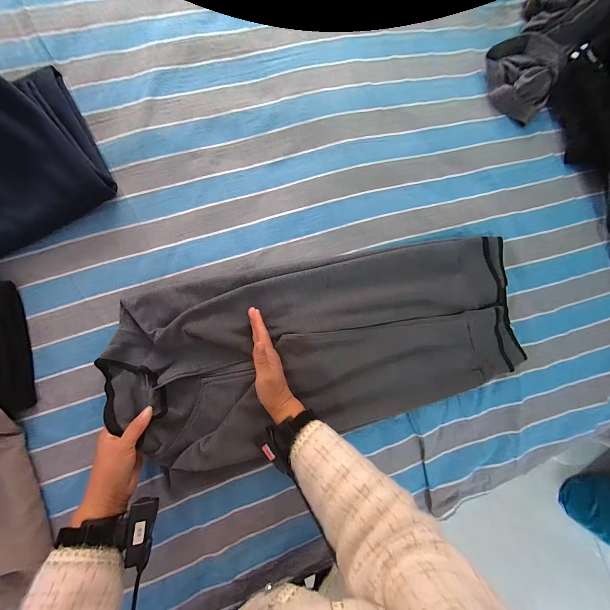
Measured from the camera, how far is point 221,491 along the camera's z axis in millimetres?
491

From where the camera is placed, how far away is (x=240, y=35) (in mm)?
551

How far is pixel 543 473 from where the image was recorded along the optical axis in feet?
4.72

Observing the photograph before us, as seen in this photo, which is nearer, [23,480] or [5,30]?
[23,480]

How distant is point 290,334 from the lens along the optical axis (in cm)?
50.9

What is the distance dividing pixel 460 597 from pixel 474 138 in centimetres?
72.8

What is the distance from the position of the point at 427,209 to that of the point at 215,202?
0.42 m

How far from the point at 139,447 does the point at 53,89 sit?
0.61 metres

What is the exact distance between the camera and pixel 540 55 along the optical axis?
0.58 meters

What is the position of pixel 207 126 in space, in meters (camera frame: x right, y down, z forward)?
(-0.184, -0.337, 0.531)

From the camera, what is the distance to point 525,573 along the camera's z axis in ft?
5.38

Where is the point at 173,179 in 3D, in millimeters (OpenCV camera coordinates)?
(-249, -237, 530)

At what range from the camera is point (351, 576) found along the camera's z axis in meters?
0.31

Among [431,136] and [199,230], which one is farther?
[431,136]

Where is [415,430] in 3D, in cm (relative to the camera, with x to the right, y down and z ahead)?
(21.2, 24.2, 54.1)

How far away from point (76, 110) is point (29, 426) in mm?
538

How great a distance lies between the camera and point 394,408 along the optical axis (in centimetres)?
53.9

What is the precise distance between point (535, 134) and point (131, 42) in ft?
2.69

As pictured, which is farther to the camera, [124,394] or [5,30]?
[5,30]

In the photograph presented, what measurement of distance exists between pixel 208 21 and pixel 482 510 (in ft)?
8.48

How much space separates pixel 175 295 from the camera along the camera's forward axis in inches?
19.17
